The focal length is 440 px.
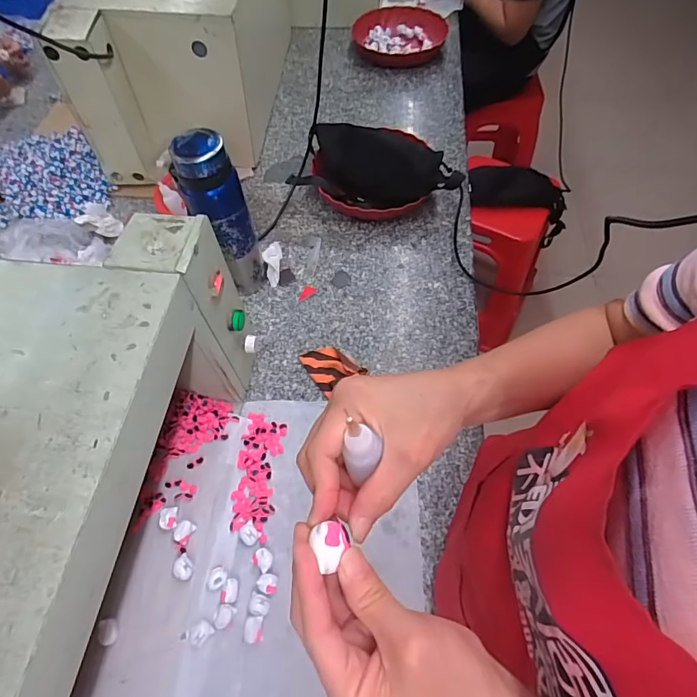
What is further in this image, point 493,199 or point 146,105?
point 493,199

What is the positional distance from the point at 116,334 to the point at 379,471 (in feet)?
0.90

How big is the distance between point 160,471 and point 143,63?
26.63 inches

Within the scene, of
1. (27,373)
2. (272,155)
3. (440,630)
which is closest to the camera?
(440,630)

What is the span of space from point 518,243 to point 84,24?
1043 mm

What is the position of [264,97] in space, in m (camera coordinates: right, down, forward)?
(-0.216, -0.642, 1.093)

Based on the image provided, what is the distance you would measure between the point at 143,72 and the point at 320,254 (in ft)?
1.43

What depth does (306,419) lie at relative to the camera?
2.116ft

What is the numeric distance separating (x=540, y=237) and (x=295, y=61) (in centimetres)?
80.9

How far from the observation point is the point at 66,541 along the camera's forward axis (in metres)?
0.30

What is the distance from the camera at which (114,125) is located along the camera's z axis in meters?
0.76

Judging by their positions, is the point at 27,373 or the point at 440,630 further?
the point at 27,373

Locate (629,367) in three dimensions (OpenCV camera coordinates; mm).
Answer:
(170, 11, 268)

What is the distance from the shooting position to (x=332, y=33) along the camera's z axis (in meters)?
1.20

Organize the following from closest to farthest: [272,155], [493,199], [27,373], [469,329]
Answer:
[27,373] → [469,329] → [272,155] → [493,199]

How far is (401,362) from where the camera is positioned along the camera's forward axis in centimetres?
68.9

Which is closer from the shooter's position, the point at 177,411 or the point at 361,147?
the point at 177,411

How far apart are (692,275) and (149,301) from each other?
1.385 feet

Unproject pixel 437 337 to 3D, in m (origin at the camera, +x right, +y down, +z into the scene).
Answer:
(0.144, -0.018, 0.708)

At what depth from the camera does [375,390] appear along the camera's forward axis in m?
0.26

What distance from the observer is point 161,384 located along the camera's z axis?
1.242 ft

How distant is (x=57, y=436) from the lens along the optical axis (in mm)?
333

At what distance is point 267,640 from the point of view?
50.5cm
